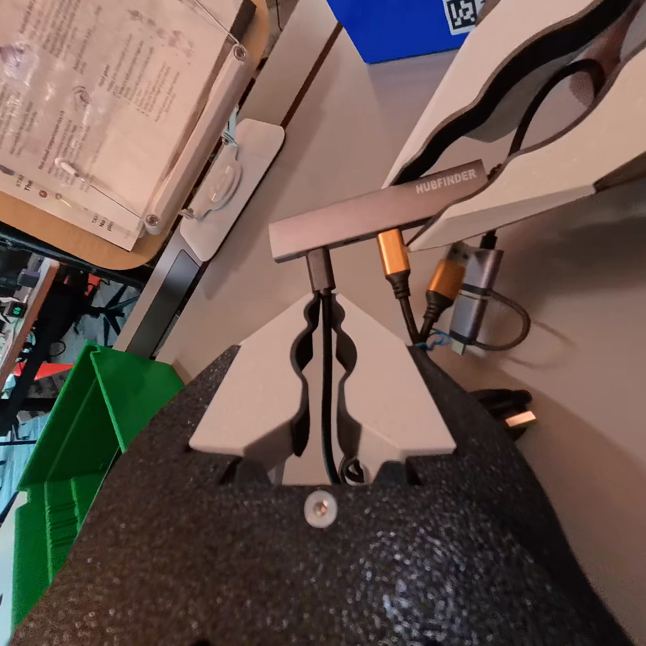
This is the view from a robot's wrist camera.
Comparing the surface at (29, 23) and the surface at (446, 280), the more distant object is the surface at (29, 23).
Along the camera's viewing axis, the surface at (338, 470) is 21 cm out.
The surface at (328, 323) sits 13 cm from the camera.
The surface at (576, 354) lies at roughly 15 cm from the camera.
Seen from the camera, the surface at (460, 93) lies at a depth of 10 cm.
